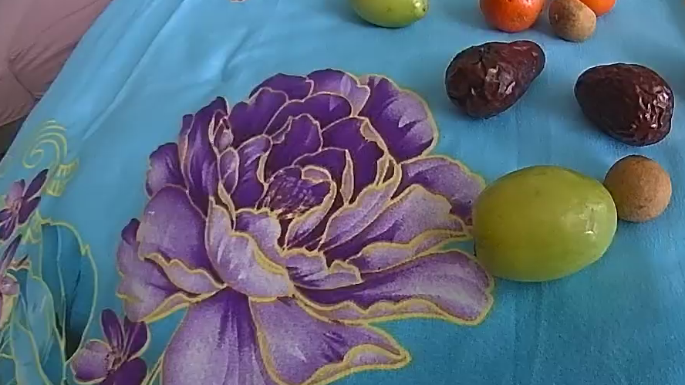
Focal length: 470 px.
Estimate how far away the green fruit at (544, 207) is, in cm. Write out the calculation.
Real size ≈ 3.8 cm
Opposite edges: (544, 166), (544, 280)
Size in the image = 280 − 166 = 114 px
Distance = focal length × real size ÷ size in the image = 470 × 3.8 ÷ 114 = 15.7 cm
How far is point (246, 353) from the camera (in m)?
0.174
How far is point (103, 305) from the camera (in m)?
0.202
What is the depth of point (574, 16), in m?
0.208
